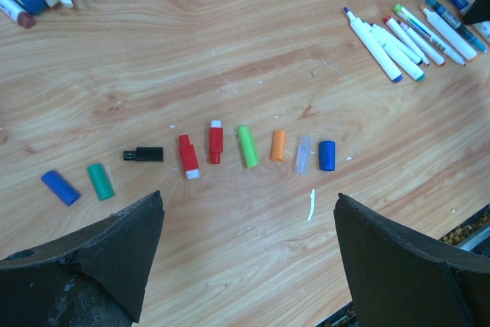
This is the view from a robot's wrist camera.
What's the remaining forward stroke to the blue cap at [63, 190]?
a. 1.0 in b. 0.5 in c. 2.0 in
-> c
What side-to-side motion aligns the claw with the pen at [446, 15]?
a. 10.7 in left b. 10.7 in right
-> b
Should you shift left or right to be lined up with the blue cap at [63, 190]?
a. right b. left
-> b
How far forward is the pen at [446, 15], measured from the fingertips along where the gripper points?
a. 19.4 in b. 13.4 in
-> b
